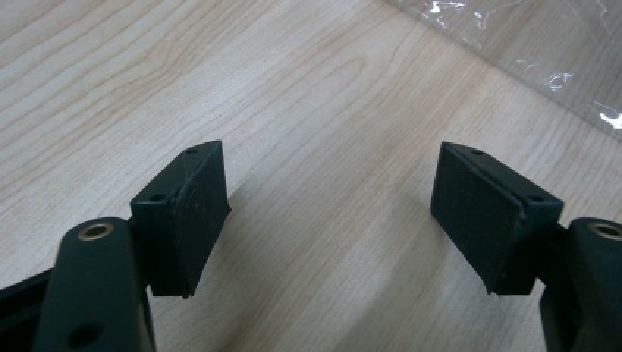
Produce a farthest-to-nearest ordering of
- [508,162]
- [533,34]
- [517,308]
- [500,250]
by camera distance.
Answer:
1. [533,34]
2. [508,162]
3. [517,308]
4. [500,250]

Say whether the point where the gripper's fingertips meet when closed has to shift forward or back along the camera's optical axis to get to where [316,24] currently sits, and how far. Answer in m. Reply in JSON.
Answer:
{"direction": "forward", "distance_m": 0.033}

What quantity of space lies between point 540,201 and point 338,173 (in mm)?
61

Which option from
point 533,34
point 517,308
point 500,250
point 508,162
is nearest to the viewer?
point 500,250

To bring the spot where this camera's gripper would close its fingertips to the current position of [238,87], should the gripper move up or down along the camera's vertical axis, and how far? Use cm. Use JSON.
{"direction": "up", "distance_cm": 3.0}

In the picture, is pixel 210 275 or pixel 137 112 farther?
pixel 137 112

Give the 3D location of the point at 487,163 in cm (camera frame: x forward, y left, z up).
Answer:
(8.1, -4.5, 0.3)

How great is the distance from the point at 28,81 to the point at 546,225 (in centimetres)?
17.4

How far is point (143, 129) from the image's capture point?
116 millimetres

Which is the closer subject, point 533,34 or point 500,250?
point 500,250

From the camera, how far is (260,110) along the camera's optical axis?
4.77 inches

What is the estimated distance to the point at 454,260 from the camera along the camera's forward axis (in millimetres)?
102

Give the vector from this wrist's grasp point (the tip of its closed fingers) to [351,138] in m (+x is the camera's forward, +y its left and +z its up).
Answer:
(0.010, -0.010, 0.009)

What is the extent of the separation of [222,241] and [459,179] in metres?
0.073

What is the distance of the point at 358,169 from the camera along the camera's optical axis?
11.3 centimetres

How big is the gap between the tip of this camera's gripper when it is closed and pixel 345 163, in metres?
0.010

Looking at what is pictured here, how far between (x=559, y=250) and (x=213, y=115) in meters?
0.110

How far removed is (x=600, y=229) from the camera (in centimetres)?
6.3

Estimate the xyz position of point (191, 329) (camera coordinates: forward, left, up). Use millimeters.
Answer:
(91, 34, -44)

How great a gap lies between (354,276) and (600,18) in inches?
6.71

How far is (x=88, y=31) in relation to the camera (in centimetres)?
13.3

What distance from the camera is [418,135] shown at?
4.72 inches

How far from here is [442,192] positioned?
0.307 ft

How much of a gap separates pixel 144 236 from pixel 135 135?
0.062 metres

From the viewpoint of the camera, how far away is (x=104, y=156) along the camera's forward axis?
11.1cm

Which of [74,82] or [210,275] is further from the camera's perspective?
[74,82]

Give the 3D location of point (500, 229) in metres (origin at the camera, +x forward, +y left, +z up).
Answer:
(0.070, -0.042, -0.012)
